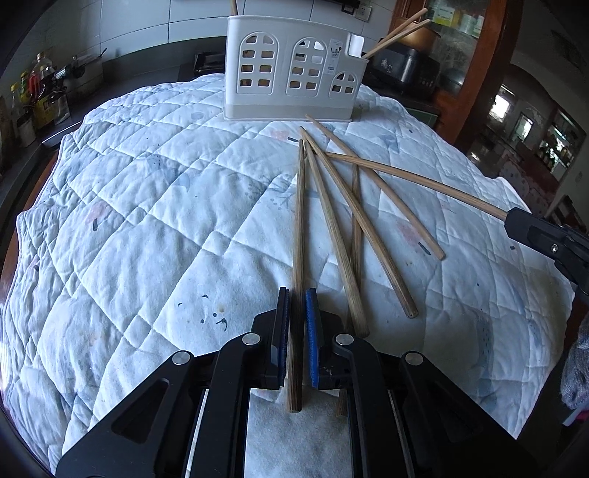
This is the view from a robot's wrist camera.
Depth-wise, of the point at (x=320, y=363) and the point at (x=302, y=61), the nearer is the point at (x=320, y=363).
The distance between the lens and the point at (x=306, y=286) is 13.3 cm.
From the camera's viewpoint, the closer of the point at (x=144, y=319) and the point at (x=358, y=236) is the point at (x=144, y=319).
